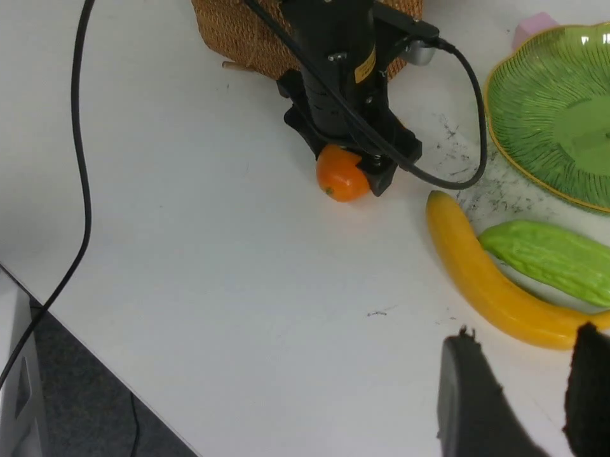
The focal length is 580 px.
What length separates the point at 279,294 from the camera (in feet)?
1.71

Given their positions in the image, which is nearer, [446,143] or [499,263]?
[499,263]

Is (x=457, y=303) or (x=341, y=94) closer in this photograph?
(x=341, y=94)

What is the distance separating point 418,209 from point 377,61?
170 mm

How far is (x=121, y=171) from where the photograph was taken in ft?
2.07

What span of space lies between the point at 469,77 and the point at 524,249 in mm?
253

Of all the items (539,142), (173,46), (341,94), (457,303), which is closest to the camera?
(341,94)

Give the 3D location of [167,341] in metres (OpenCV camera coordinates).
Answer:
(-0.122, 0.100, 0.510)

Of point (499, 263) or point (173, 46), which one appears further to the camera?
point (173, 46)

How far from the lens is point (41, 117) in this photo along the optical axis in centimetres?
69.5

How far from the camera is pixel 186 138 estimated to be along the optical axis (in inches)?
25.42

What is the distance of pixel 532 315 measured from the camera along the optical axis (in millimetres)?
448

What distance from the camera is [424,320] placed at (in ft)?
1.61

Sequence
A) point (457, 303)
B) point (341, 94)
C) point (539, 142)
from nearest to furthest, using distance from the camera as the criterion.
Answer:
point (341, 94), point (457, 303), point (539, 142)

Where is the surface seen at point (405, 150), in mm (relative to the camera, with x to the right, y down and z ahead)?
(80, -63, 465)

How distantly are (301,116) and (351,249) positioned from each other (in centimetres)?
13.0

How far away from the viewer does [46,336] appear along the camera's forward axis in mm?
602

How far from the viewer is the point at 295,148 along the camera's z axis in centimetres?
61.8

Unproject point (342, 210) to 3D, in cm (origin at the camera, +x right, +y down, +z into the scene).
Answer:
(3.6, -1.8, 56.5)

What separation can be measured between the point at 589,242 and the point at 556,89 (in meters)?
0.22

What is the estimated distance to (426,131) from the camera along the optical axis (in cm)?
61.2

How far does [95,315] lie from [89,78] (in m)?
0.34

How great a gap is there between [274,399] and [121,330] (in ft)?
0.52
